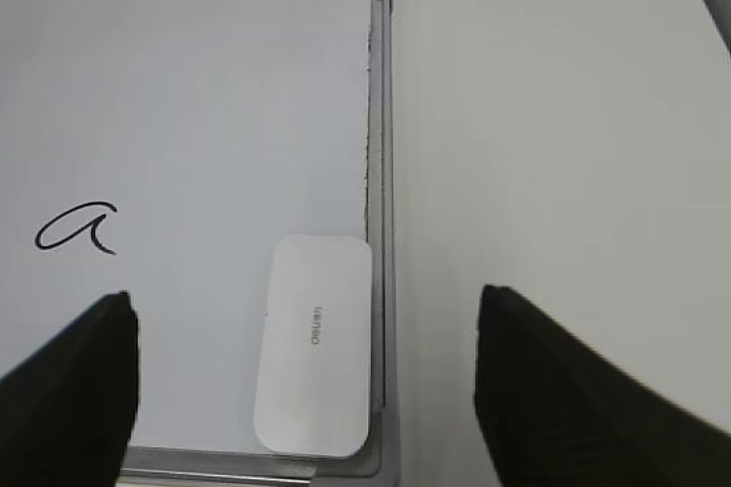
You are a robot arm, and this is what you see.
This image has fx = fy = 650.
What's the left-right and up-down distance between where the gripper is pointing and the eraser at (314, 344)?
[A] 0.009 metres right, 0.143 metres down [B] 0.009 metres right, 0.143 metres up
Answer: A
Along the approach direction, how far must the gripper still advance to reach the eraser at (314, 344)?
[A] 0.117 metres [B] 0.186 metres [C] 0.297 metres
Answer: B
